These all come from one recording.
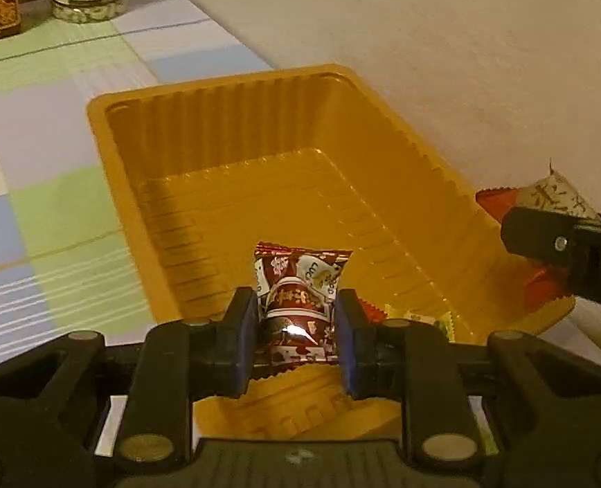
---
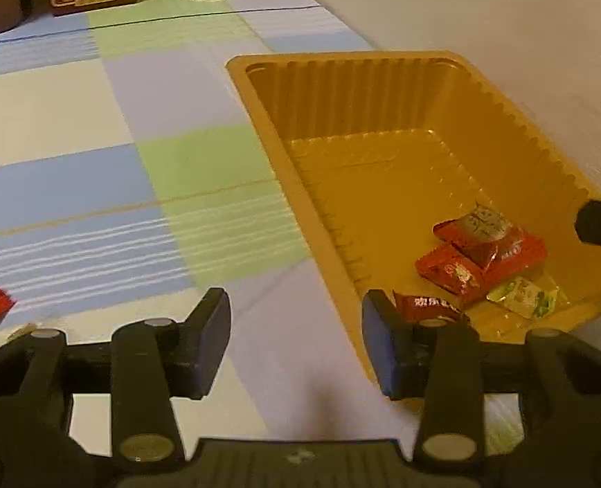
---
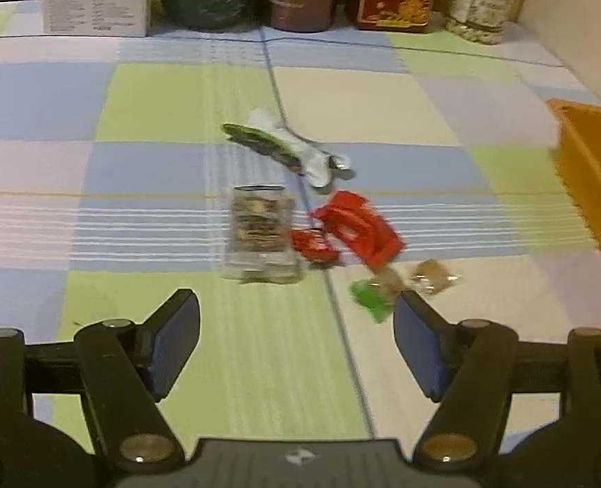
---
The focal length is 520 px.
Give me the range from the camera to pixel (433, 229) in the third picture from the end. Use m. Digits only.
0.341
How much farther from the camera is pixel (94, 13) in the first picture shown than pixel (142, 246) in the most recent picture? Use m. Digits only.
0.172
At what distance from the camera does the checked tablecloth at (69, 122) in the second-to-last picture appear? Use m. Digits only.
0.385
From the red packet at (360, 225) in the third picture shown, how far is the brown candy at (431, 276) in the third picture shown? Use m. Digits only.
0.062
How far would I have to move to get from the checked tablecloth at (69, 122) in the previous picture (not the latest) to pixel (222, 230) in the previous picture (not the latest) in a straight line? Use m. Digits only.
0.172
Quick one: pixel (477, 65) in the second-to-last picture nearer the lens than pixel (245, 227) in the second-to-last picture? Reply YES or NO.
NO
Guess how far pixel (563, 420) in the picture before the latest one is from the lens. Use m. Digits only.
0.065
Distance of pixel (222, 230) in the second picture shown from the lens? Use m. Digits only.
0.333
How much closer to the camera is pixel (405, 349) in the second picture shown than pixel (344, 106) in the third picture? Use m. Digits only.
0.412
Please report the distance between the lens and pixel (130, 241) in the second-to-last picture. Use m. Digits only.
0.315
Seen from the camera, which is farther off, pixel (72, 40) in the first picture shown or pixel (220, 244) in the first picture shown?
pixel (72, 40) in the first picture shown
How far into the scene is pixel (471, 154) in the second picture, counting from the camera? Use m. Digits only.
0.405
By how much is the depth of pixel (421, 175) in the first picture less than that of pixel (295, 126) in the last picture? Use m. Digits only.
0.132
